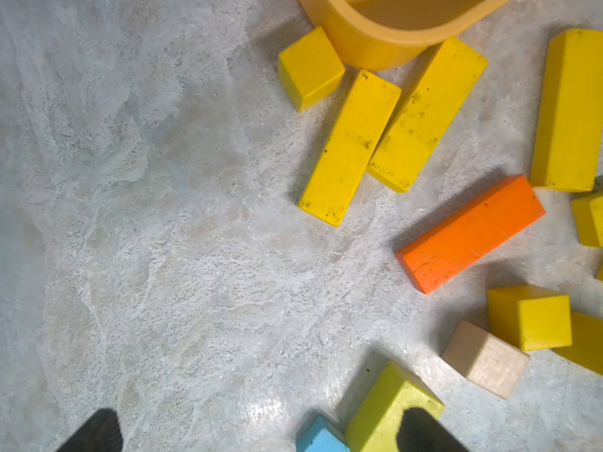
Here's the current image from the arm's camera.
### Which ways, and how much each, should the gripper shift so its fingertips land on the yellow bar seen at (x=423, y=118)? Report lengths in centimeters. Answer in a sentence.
Seen from the gripper's frame, the fingertips reach the yellow bar seen at (x=423, y=118) by moving 10.3 cm to the right, 5.4 cm up and 15.1 cm forward.

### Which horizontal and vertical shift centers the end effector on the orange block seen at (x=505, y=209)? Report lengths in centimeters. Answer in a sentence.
In the wrist camera view, aligning the jaws with the orange block seen at (x=505, y=209) takes a move of 15.5 cm to the right and 0.6 cm up.

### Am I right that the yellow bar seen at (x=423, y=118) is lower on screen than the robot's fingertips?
No.

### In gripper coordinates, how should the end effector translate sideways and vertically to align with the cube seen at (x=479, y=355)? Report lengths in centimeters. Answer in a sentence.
To center the cube seen at (x=479, y=355) on the tool axis, the gripper moves 13.1 cm to the right and 6.2 cm down.

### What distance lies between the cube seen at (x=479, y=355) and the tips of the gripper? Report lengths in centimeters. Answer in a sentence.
The cube seen at (x=479, y=355) lies roughly 16.6 cm from the fingertips.

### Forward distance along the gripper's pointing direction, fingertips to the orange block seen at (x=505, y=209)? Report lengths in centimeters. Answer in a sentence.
The fingertips would come level with the orange block seen at (x=505, y=209) after a forward move of 12.8 cm.

